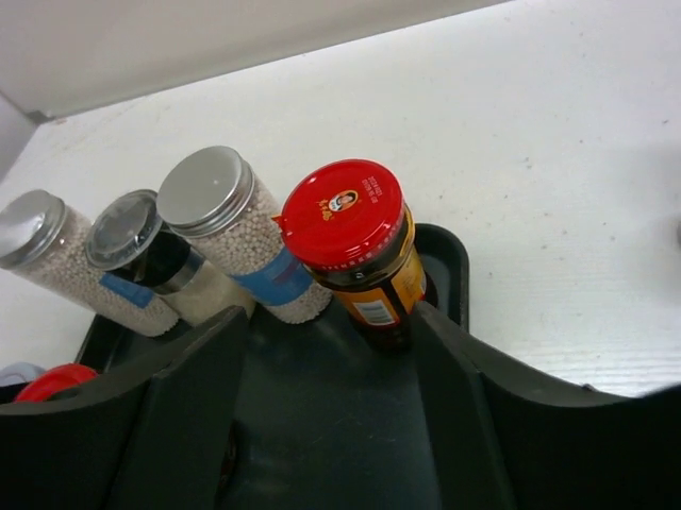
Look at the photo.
Query: How far does the TCP still need to travel forward to reach the level of the red-capped jar at (346, 222)? (in centimetres) Leave out the unit.
Result: 6.4
Query: What lateral offset separates the blue label at (140, 296) from the gripper's fingertips? (in centimetres) Leave out the unit. Use signs: + is right.
Result: -16.1
Query: What's the forward offset of the blue label at (140, 296) from the fingertips along the tool axis? (in centimetres) Leave out the unit.
Result: 11.8
Query: aligned with the red-capped jar at (346, 222) within 4 centimeters? Return a boolean.
Result: True
